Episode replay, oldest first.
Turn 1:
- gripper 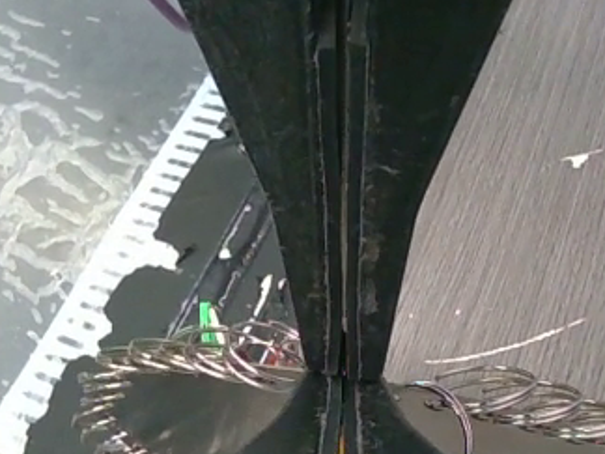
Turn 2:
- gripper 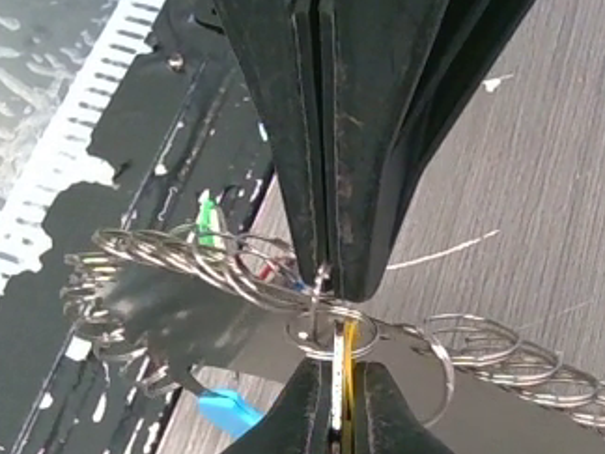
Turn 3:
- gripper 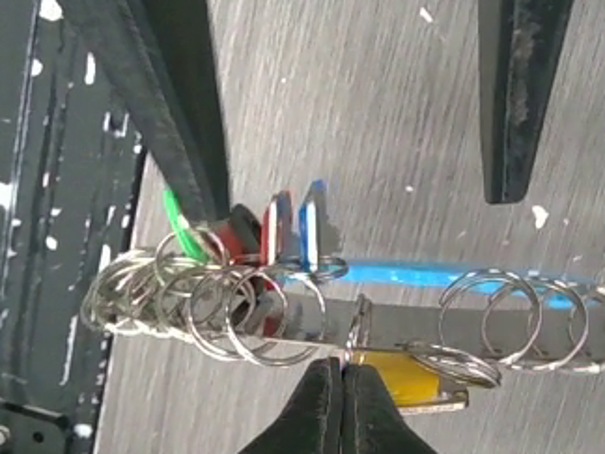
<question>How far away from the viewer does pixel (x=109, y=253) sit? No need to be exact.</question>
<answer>15 in.</answer>
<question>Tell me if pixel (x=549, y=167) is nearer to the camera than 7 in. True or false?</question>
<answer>False.</answer>
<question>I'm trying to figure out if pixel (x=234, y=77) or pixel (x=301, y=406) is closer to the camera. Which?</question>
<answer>Pixel (x=301, y=406).</answer>
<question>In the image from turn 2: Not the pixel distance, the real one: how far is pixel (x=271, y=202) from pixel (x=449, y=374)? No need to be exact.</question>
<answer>11 in.</answer>
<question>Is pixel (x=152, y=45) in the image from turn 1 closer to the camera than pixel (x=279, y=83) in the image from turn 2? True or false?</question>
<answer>False.</answer>
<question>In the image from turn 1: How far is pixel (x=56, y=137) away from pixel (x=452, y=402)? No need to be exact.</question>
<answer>12 in.</answer>
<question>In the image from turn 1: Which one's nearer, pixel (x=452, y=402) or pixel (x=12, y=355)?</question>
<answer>Pixel (x=452, y=402).</answer>
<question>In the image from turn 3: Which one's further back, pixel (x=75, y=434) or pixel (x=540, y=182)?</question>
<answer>Pixel (x=75, y=434).</answer>
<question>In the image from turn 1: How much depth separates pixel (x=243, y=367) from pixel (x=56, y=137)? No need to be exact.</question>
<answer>4 in.</answer>
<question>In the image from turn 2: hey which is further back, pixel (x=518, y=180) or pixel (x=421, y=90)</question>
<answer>Pixel (x=518, y=180).</answer>
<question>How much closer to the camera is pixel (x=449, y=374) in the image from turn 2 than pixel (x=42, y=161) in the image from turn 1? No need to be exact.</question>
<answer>12 in.</answer>
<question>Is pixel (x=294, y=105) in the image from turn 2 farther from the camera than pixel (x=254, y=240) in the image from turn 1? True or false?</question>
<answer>False.</answer>
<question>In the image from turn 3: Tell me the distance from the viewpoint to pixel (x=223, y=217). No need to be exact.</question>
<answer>5 in.</answer>
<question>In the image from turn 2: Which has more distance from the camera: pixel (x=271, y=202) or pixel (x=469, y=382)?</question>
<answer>Pixel (x=271, y=202).</answer>
